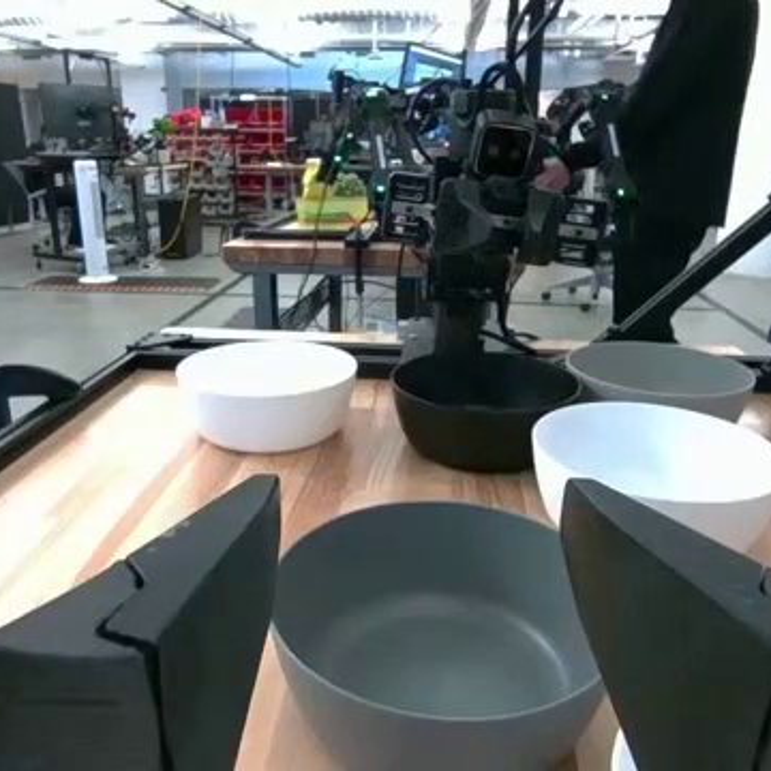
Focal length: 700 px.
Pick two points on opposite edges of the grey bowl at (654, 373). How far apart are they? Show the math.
Real span: about 15.7 cm
Edge pixels: (568, 361), (750, 390)
Apparent span = sqrt((750 - 568)^2 + (390 - 361)^2) = 184 px
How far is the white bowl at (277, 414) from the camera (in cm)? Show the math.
Real span: about 13.0 cm
Edge pixels: (193, 398), (350, 398)
Apparent span = 350 - 193 = 157 px
Depth = focal length * real span / apparent span = 700 * 13.0 / 157 = 58.0 cm
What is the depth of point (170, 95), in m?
4.82
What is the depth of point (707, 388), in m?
0.64
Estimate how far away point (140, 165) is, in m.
4.72
